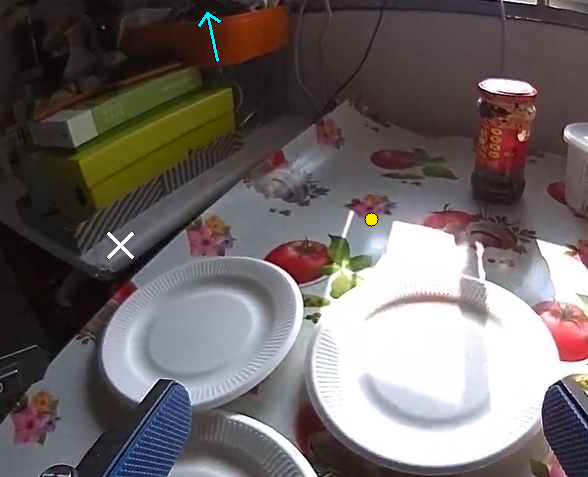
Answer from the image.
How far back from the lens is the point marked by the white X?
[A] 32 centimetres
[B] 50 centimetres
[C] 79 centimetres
[B] 50 centimetres
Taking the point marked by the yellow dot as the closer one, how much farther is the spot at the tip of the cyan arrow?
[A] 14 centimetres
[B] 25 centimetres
[A] 14 centimetres
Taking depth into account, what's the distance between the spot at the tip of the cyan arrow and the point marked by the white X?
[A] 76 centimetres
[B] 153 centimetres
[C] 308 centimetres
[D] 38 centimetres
[D] 38 centimetres
